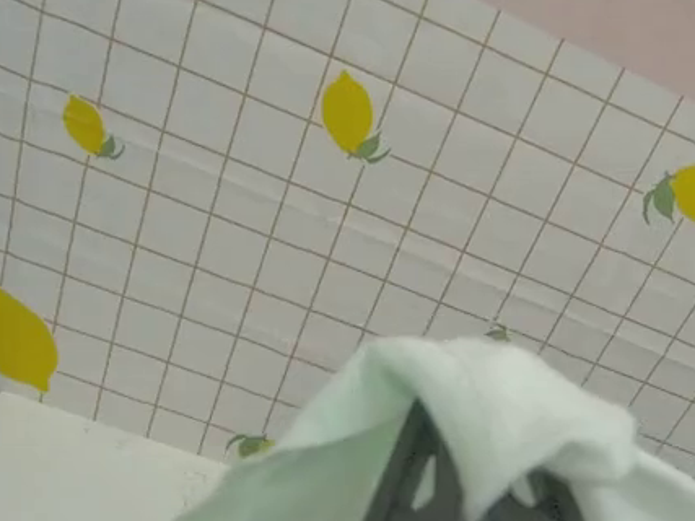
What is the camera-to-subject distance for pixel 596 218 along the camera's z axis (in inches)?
24.37

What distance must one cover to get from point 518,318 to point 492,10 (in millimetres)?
243

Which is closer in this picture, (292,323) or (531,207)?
(531,207)

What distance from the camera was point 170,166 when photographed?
64.2cm

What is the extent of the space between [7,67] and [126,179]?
0.111 metres

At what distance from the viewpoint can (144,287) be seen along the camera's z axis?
2.261ft

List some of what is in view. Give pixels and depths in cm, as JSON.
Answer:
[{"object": "lemon-patterned tiled wall", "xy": [56, 122], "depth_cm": 63.7}]

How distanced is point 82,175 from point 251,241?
0.137 m

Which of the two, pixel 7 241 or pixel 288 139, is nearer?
pixel 288 139

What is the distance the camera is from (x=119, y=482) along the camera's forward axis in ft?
2.302

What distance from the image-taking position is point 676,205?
607mm

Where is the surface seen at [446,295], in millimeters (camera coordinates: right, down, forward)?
(82, 28, 660)

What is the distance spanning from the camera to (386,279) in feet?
2.170

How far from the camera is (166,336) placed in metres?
0.706

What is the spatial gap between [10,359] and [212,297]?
0.199m

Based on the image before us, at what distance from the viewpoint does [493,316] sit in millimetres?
664

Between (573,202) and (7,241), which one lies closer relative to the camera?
(573,202)

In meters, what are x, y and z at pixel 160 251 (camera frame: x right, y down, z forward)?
(-0.151, -0.007, 0.673)
